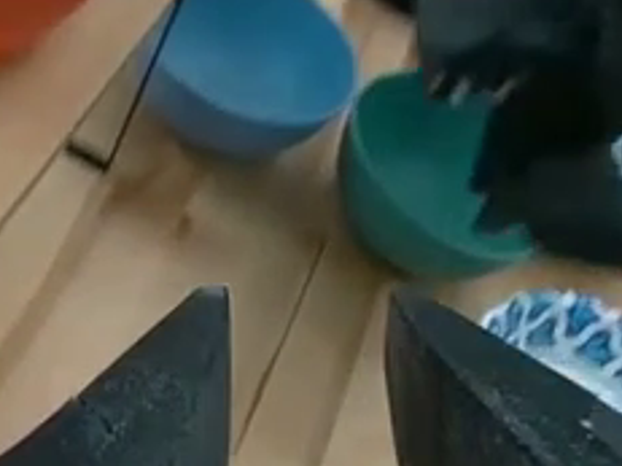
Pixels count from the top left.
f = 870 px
Tell me how far into the scene the spot at pixel x=609, y=400 sits, measured from the camera. Reply in plain English.
Answer:
The spot at pixel x=609, y=400 sits about 0.582 m away.
distance from camera to the spot at pixel x=152, y=437? Reply in plain English.
Answer:
It's roughly 0.067 m from the lens.
Compute the depth of the spot at pixel x=542, y=71 in camera coordinates. Reply in plain English.
Answer:
0.378 m, roughly.
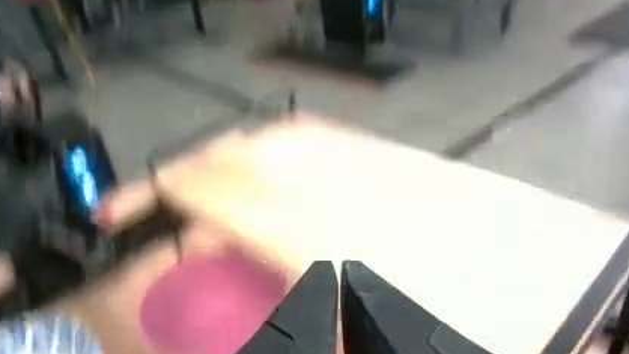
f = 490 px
Tell me how far into the scene the spot at pixel x=241, y=89 sits, measured from the camera. Reply in plain English.
Answer:
The spot at pixel x=241, y=89 sits about 3.354 m away.
distance from camera to the spot at pixel x=53, y=77? Reply in plain English.
Answer:
It's roughly 4.054 m from the lens.
Compute the depth of the spot at pixel x=294, y=36 in camera coordinates. Reply in plain English.
Answer:
4.174 m, roughly.
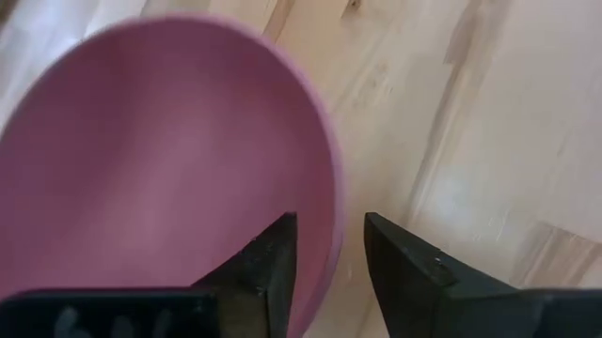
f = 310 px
Tell me how far into the scene the spot at pixel x=306, y=64 sits, measured from the camera. Reply in plain English.
Answer:
The spot at pixel x=306, y=64 sits about 0.179 m away.
distance from camera to the spot at pixel x=187, y=208? Reply in plain English.
Answer:
It's roughly 0.164 m from the lens.
Compute the depth of the spot at pixel x=261, y=239 in camera coordinates. Reply in plain English.
Answer:
0.081 m, roughly.
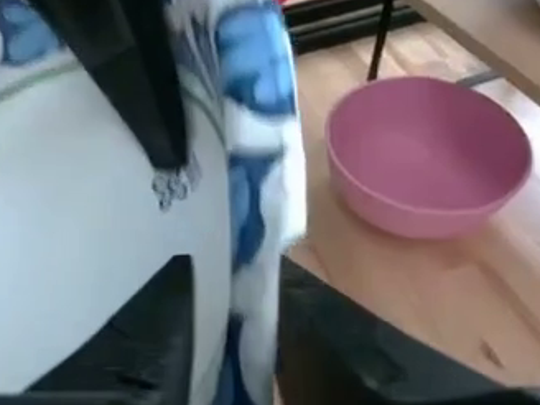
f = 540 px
Tell me how far into the scene the spot at pixel x=269, y=247 sits, measured from the camera. Reply in plain English.
Answer:
The spot at pixel x=269, y=247 sits about 0.087 m away.
distance from camera to the spot at pixel x=287, y=269? Reply in plain English.
Answer:
It's roughly 0.097 m from the lens.
Compute the depth of the spot at pixel x=316, y=83 in camera coordinates. Reply in plain English.
Answer:
0.576 m, roughly.
